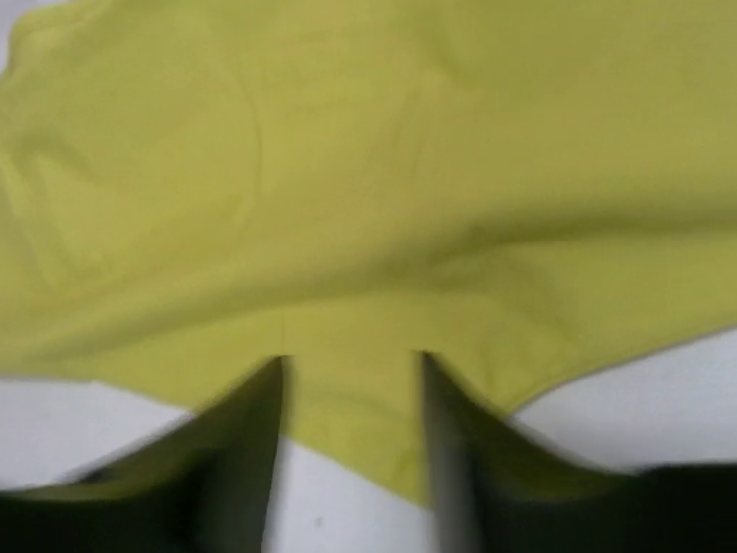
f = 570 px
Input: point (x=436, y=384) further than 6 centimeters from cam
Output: yes
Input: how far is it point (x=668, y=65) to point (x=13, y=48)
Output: 41.8 centimeters
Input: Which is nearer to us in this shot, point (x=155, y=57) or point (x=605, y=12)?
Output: point (x=605, y=12)
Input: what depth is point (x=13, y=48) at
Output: 40.2 centimeters
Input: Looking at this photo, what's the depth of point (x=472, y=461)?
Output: 7.8 centimeters
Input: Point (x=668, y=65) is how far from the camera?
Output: 18.9 centimeters
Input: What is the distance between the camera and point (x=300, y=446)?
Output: 28.2 centimeters
